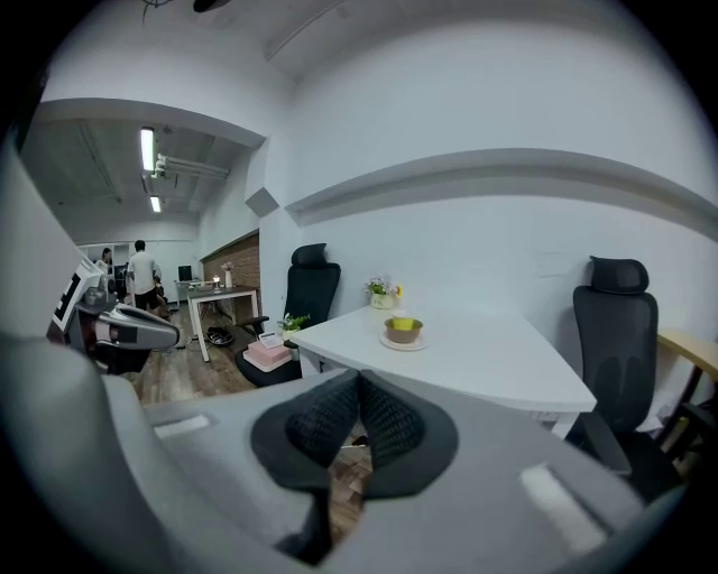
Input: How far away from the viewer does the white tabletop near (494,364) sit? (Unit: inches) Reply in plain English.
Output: Somewhere near 12.1 inches.
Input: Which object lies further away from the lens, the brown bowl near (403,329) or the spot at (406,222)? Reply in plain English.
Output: The spot at (406,222) is farther.
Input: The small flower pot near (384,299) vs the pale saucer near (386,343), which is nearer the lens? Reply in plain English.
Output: I'd say the pale saucer.
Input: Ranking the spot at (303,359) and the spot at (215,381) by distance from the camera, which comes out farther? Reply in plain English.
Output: The farther one is the spot at (215,381).
